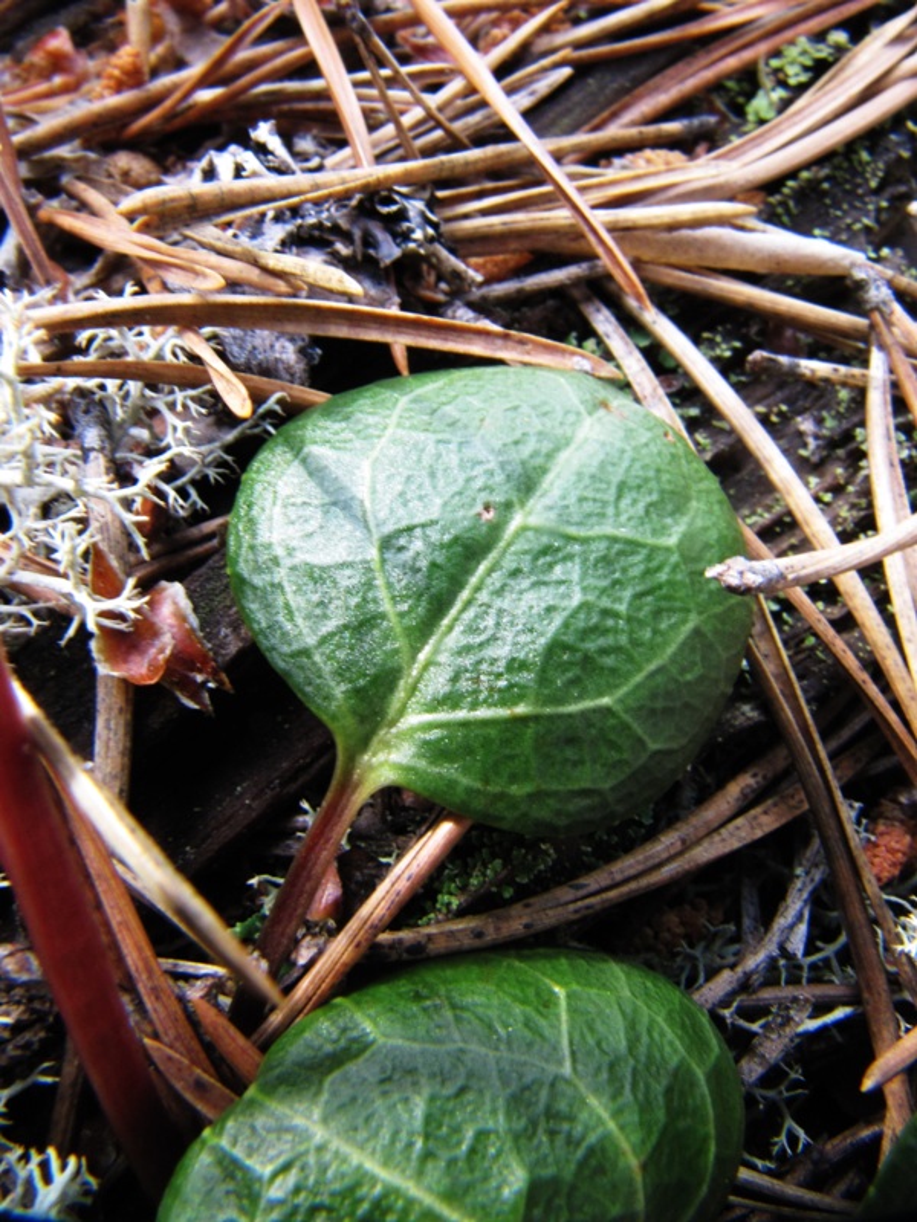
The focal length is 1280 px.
### Along the viewing direction, how far away is the point at (294, 720)?
(A) 2 inches
(B) 5 inches
(C) 3 inches
C

### Distance, the leaf midrib @ (469, 593) to the point at (26, 805)? (Unit: inches) No need to be exact.
1 inch.

### In this picture, how far from the camera is the point at (716, 533)?
(A) 3 inches
(B) 5 inches
A

